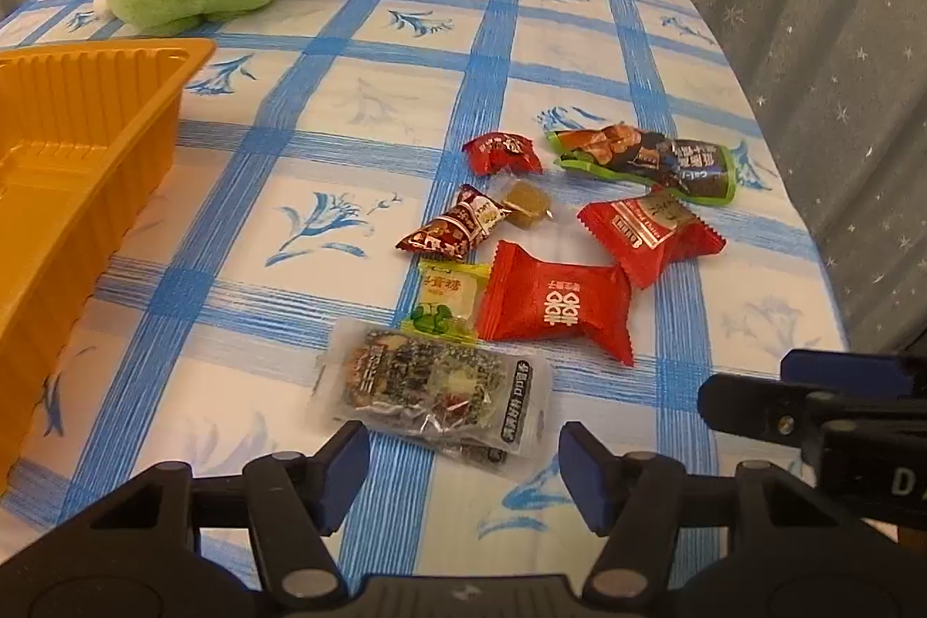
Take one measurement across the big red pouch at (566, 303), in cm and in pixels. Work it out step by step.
Real size ≈ 6.0 cm
Opposite edges: (487, 289), (628, 314)
Apparent size = √((628 − 487)² + (314 − 289)²) = 143 px
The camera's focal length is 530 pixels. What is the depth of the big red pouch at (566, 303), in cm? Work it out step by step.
Depth = focal length × real size / apparent size = 530 × 6.0 / 143 = 22.2 cm
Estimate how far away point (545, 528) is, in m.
0.18
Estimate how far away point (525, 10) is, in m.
0.40
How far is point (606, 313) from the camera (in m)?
0.21
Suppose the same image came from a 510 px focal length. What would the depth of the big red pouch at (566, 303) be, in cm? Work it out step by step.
Depth = focal length × real size / apparent size = 510 × 6.0 / 143 = 21.4 cm
